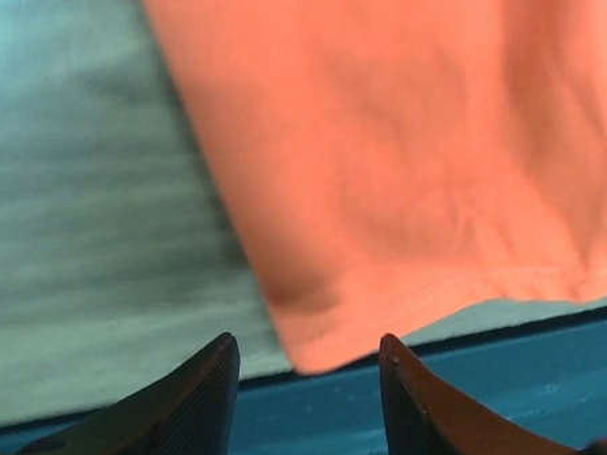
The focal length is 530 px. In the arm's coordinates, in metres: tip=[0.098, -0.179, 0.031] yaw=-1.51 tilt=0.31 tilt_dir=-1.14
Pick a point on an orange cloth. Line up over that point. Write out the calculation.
Orange cloth: at (440, 128)
Spot straight below the gripper: (289, 302)
Gap right in the picture: about 0.044 m
Gap up in the picture: about 0.049 m
Picture right, in the arm's axes = (cos(yaw), sin(yaw)) = (cos(-1.51), sin(-1.51)) = (0.061, -0.998)
Picture up, in the arm's axes = (-sin(yaw), cos(yaw)) = (0.998, 0.061)
Move = gap right * picture right + gap up * picture up = 0.044 * (0.061, -0.998) + 0.049 * (0.998, 0.061) = (0.052, -0.041) m
New position = tip + move = (0.098, -0.179) + (0.052, -0.041) = (0.150, -0.220) m
Distance to move = sqrt(0.052^2 + (-0.041)^2) = 0.066 m
Lined up already (within 0.02 m)? 0.066 >= 0.02, so no
